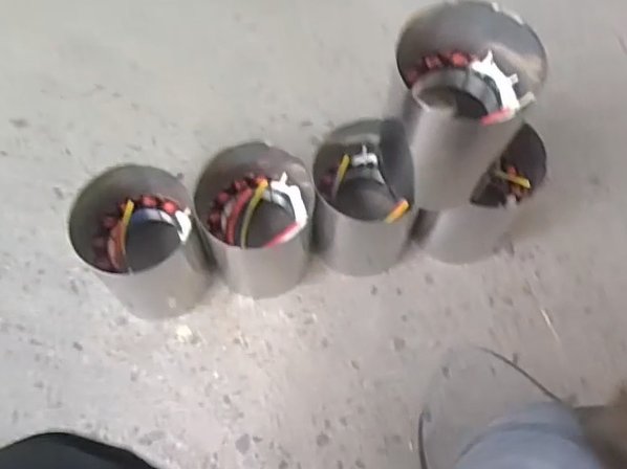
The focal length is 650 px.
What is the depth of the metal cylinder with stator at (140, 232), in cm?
70.3
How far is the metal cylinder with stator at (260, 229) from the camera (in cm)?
72.6
